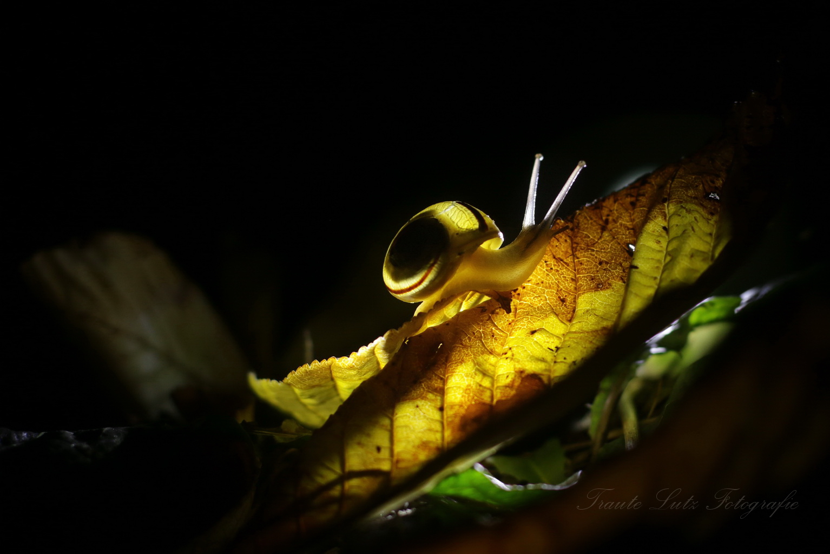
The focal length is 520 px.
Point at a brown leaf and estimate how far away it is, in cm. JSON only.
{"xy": [511, 341], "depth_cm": 7.4}
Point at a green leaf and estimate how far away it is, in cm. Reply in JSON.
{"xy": [487, 489], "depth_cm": 7.6}
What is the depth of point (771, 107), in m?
0.069
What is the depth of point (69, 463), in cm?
7.3
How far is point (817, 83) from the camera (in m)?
0.070
